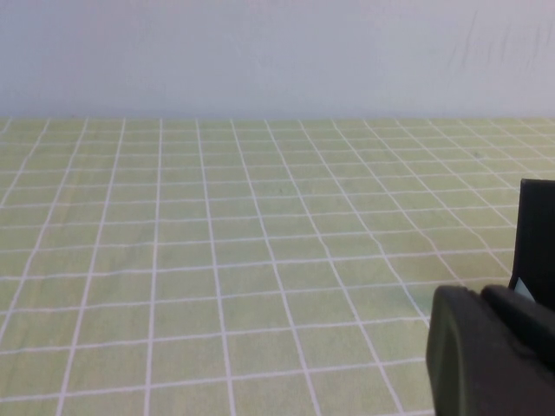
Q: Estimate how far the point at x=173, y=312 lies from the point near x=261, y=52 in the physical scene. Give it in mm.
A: 469
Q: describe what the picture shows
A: A pale greenish floor marked with a grid of light lines, a plain pale background behind it, and dark shapes at the lower right.
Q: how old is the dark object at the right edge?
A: Can't tell its age from a photo.
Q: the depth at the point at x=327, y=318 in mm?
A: 404
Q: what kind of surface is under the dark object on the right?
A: a pale floor with a grid of lines
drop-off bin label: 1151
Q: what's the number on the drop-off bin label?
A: 1151
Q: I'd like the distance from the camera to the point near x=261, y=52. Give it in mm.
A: 753
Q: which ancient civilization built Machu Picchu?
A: the Inca
